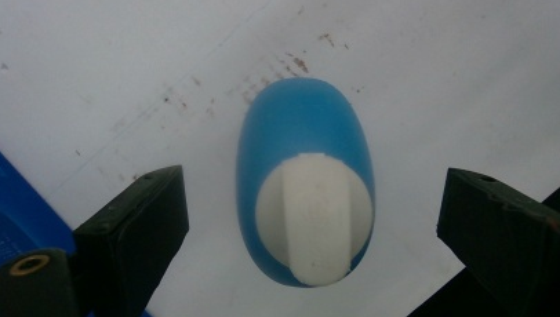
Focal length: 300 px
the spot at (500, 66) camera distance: 0.27 meters.
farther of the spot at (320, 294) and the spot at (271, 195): The spot at (320, 294).
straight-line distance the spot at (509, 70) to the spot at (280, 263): 0.30 meters.
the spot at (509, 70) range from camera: 0.27 meters.
